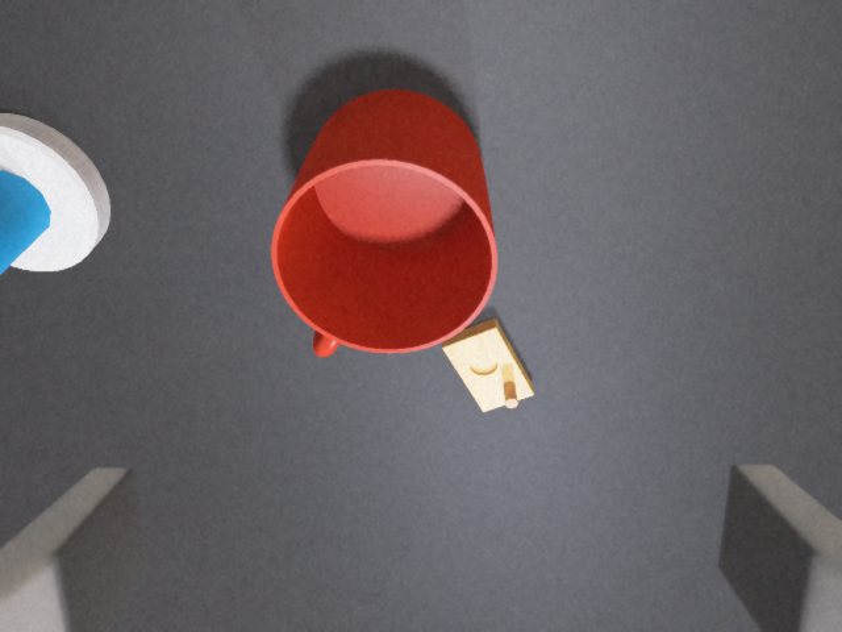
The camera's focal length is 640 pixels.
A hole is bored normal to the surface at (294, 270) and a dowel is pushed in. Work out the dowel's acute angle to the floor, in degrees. About 0 degrees.
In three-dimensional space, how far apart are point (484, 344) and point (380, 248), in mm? About 95 mm.
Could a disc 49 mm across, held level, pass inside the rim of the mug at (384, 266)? Yes.
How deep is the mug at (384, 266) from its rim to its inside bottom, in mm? About 89 mm.
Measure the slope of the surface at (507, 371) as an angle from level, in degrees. About 0 degrees.
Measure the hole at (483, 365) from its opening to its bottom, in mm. About 3 mm.
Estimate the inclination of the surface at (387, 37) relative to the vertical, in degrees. About 90 degrees.
